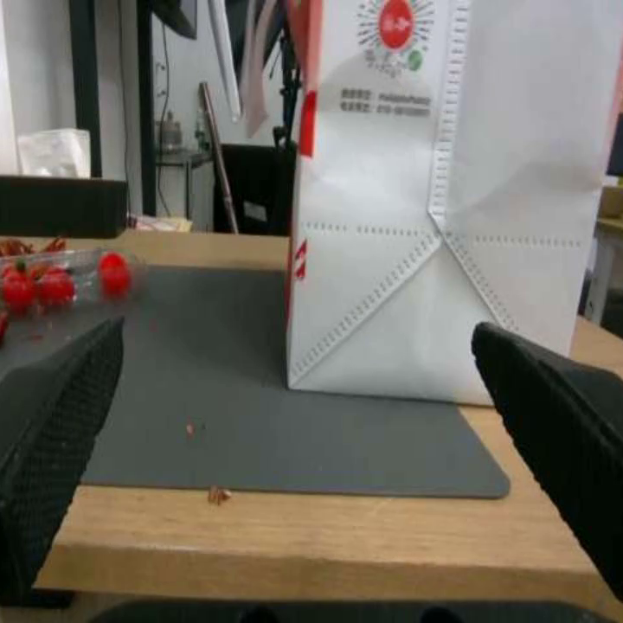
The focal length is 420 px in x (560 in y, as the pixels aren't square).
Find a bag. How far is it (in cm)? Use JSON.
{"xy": [450, 216], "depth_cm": 27.8}
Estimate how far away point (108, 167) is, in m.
1.094
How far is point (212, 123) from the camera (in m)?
2.687
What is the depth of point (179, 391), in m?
0.307
